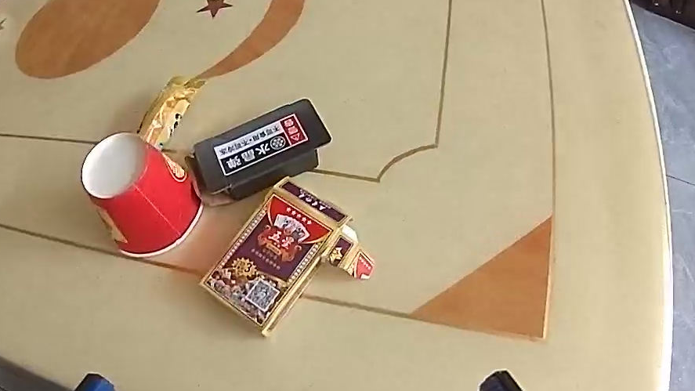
Question: If the red-gold card pack were nudged slightly to the left from the camera's view, would the red-gold card pack and the red paper cup end up further apart or closer together?
Answer: closer together

Question: Suppose the image is mirrored across its horizontal midline. Is the red paper cup then right or left of centre?
Answer: left

Question: If the image were rotated by four quarter turns, would the yellow snack wrapper sit on the right or left?
Answer: left

